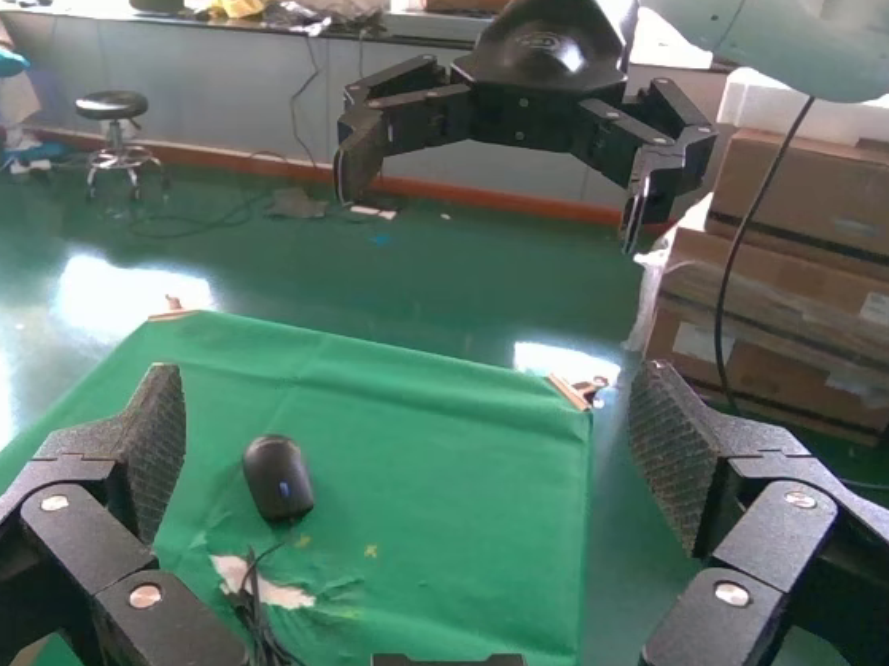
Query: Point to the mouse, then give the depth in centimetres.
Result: x=277, y=479, 65.0 centimetres
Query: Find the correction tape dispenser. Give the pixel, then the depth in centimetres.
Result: I'd need a view that shows the correction tape dispenser, and this one doesn't.
